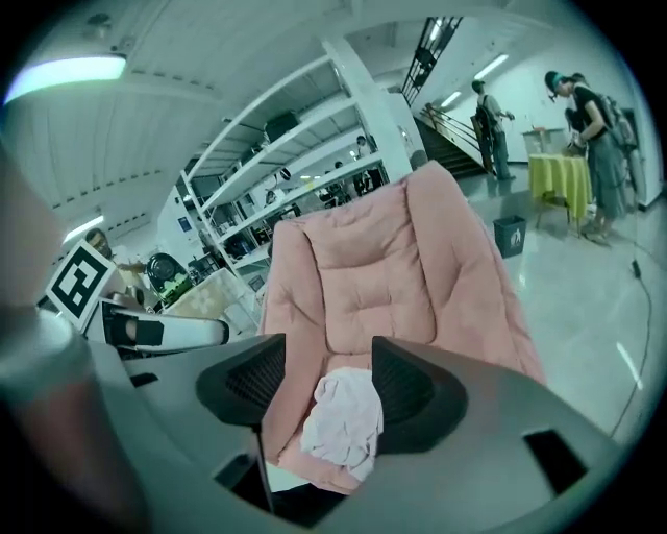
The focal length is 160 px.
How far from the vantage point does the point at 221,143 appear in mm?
1092

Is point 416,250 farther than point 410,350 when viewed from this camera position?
Yes

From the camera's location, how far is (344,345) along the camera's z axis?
1.534 feet

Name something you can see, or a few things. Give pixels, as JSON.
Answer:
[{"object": "cloth", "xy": [343, 417]}]

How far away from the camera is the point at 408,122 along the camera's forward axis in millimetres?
2133

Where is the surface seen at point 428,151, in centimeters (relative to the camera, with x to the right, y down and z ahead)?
(222.9, -252.0, 282.3)

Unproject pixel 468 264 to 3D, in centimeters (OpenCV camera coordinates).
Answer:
(28.7, 0.5, 26.8)

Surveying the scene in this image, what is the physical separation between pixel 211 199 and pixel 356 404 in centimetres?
193.2

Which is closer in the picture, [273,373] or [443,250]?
[273,373]

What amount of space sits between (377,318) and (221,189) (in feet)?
5.53

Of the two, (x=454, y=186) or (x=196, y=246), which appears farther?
(x=196, y=246)

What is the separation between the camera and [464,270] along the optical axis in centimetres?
27.8

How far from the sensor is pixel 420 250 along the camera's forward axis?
40.6 centimetres

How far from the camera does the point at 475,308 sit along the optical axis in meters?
0.23

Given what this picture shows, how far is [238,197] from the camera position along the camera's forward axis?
184.6 centimetres

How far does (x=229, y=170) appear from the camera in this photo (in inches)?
68.15

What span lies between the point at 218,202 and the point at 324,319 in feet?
6.14

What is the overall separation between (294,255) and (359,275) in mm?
230
